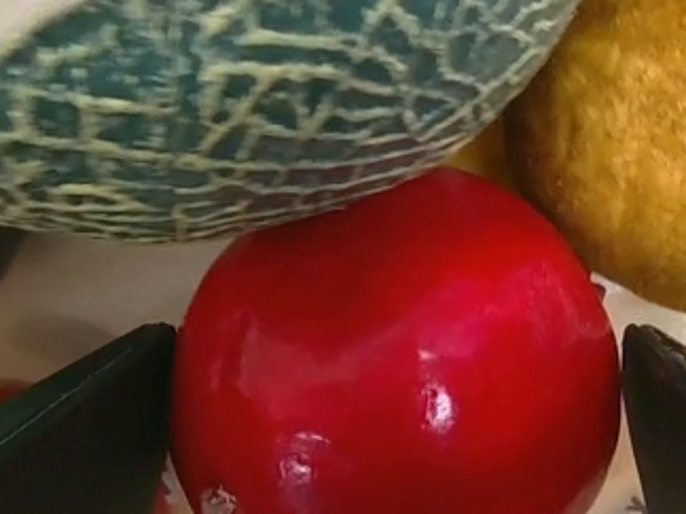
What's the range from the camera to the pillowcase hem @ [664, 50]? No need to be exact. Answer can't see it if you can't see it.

can't see it

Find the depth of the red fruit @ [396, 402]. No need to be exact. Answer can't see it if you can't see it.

About 113 millimeters

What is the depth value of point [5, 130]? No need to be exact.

About 76 millimeters

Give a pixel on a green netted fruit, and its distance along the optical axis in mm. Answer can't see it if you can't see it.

[282, 11], 71 millimeters

